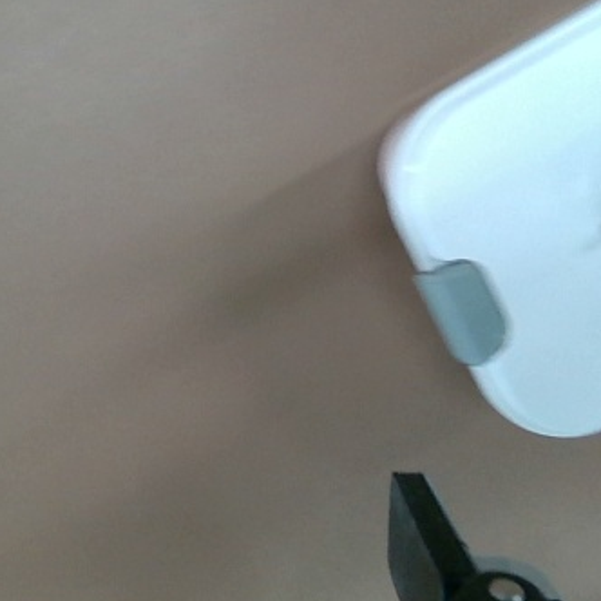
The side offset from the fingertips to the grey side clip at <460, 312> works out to six inches to the right.
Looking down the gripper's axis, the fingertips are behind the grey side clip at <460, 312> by ten inches.
